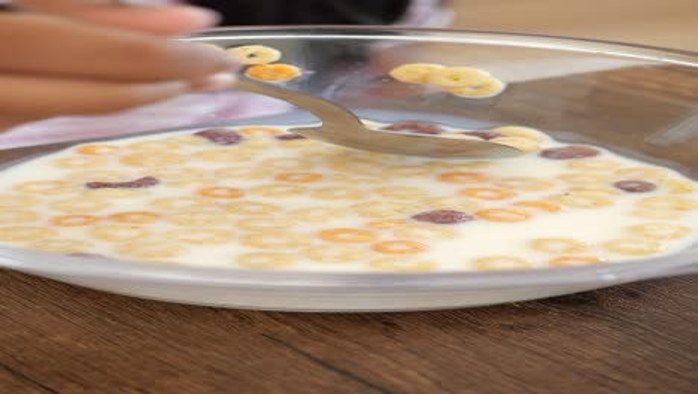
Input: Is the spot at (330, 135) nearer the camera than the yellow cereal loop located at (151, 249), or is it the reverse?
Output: The yellow cereal loop located at (151, 249).
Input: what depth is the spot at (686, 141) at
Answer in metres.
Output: 0.577 m.
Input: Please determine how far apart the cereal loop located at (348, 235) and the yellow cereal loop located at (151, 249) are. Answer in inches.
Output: 1.8 in.
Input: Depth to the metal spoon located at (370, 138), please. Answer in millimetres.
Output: 565 mm.
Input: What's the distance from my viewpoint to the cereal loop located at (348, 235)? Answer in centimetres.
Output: 49.5 cm.
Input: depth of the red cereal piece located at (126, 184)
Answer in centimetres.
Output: 54.1 cm.
